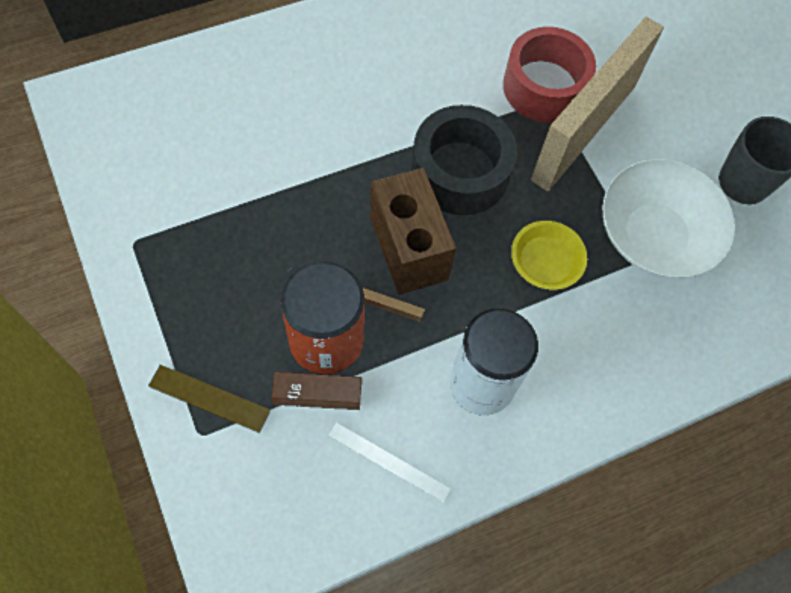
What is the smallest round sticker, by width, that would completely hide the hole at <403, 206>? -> 2.8 cm
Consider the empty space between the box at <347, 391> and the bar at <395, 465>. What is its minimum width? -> 1.4 cm
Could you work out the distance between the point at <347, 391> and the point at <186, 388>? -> 15.5 cm
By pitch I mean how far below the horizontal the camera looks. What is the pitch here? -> 67°
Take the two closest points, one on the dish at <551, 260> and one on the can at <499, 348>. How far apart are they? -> 8.3 cm
